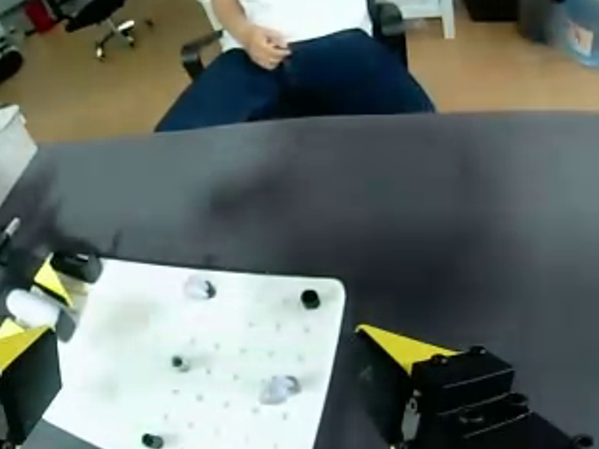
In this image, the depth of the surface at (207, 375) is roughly 26.1 cm.
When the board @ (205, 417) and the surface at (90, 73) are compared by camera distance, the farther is the surface at (90, 73).
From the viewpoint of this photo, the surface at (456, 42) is 166.2 cm away.
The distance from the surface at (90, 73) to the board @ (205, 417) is 294.8 cm.
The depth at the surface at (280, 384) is 23.3 cm.
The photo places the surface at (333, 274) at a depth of 29.4 cm.
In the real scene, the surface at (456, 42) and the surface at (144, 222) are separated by 178.0 cm, point to point.
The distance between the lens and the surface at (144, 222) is 37.2 cm.
